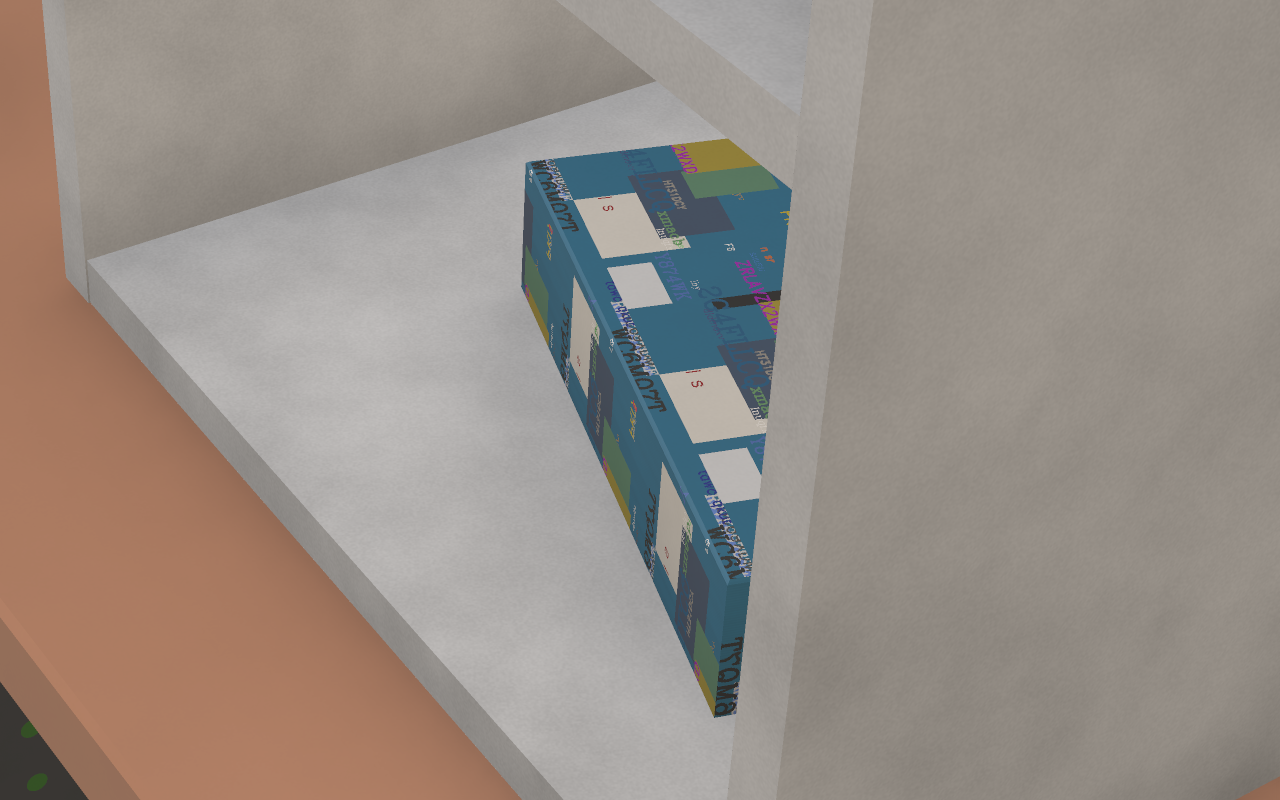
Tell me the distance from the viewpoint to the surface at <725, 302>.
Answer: The camera is 0.631 m from the surface at <725, 302>.
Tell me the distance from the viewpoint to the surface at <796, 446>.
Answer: The camera is 0.441 m from the surface at <796, 446>.
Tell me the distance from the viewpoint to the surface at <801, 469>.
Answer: The camera is 0.442 m from the surface at <801, 469>.
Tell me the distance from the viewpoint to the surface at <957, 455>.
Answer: The camera is 0.459 m from the surface at <957, 455>.
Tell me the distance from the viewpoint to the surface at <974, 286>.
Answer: The camera is 0.436 m from the surface at <974, 286>.
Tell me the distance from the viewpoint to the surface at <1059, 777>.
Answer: The camera is 0.538 m from the surface at <1059, 777>.
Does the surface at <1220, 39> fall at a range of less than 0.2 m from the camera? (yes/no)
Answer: no
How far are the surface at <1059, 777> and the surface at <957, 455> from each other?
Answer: It comes to 0.106 m.
